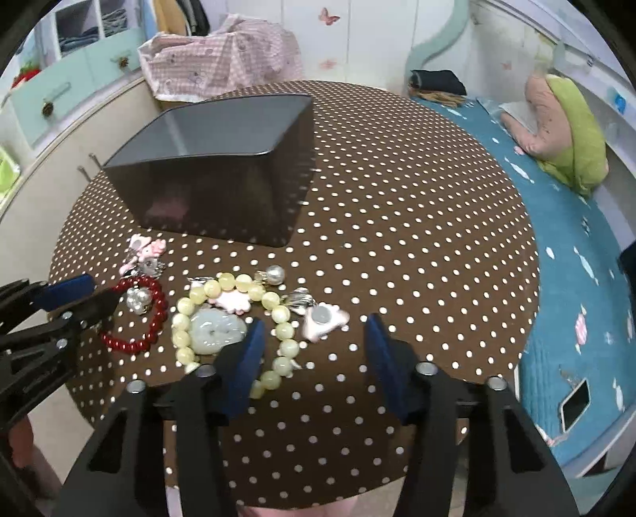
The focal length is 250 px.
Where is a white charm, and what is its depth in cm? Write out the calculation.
Pixel: (323, 318)
Edges: (302, 330), (339, 308)
Span in the image = sqrt((339 - 302)^2 + (330 - 308)^2) = 43 px
Real span: about 2.3 cm
Depth = focal length * real span / span in the image = 250 * 2.3 / 43 = 13.4 cm
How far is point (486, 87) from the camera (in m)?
1.030
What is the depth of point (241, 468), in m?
0.085
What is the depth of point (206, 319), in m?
0.123
